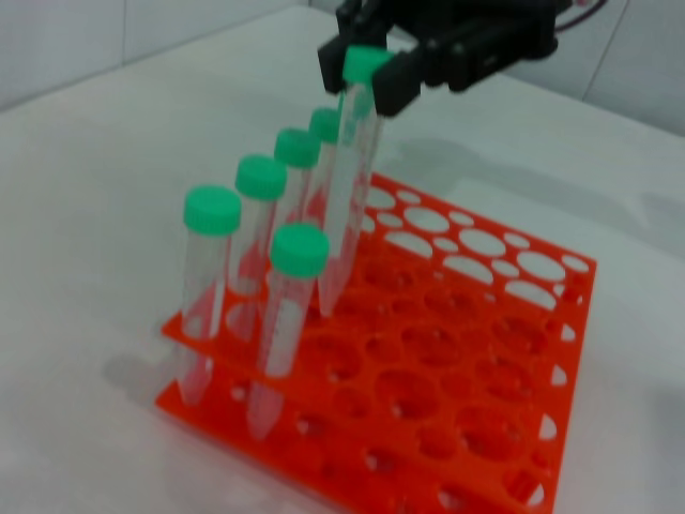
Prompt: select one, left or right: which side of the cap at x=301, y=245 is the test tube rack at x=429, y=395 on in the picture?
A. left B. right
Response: B.

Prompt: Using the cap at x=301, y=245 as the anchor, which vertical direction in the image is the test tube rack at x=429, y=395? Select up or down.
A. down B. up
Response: A.

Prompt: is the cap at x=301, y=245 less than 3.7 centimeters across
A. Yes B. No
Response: A.

